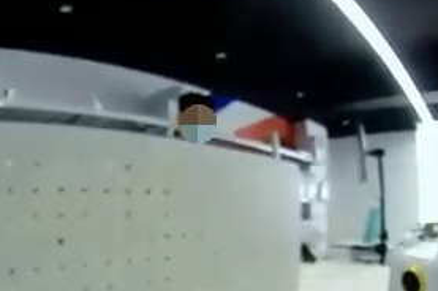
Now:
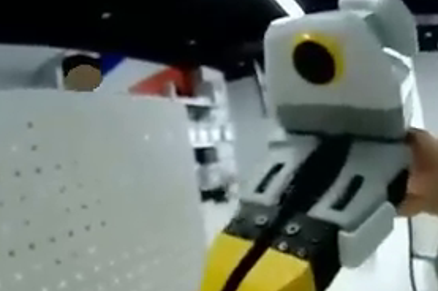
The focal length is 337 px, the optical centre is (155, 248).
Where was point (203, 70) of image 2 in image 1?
[307, 123]
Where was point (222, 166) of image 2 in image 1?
[313, 224]
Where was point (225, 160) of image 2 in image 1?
[317, 218]
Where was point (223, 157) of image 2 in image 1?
[316, 215]
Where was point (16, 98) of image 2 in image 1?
[149, 139]
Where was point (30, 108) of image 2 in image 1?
[161, 150]
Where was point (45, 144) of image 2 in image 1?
[169, 187]
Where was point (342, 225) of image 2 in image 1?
moved
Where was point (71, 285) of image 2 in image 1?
out of view
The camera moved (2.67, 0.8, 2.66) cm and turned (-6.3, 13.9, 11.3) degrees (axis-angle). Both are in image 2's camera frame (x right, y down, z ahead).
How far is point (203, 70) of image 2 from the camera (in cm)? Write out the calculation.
In image 1: (307, 123)
Lens distortion: too large to triangulate
Depth ~ 461.4 cm
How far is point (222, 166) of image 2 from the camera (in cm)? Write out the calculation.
In image 1: (313, 224)
Lens distortion: too large to triangulate
Depth ~ 458.8 cm
